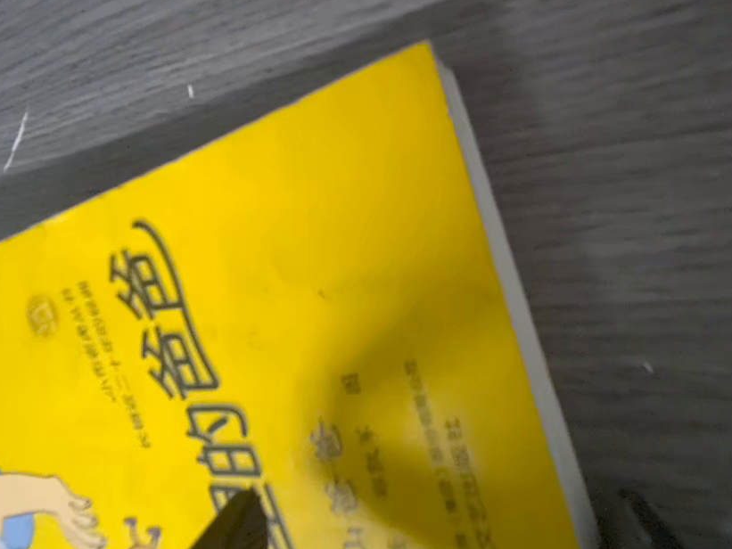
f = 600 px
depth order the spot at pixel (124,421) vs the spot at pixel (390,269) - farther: The spot at pixel (124,421).
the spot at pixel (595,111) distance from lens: 8.9 centimetres.
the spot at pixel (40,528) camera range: 15.7 centimetres.
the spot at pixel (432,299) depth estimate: 9.4 centimetres.
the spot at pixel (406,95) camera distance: 9.0 centimetres.
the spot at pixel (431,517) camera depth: 10.0 centimetres.
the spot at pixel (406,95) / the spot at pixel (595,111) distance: 3.0 centimetres.
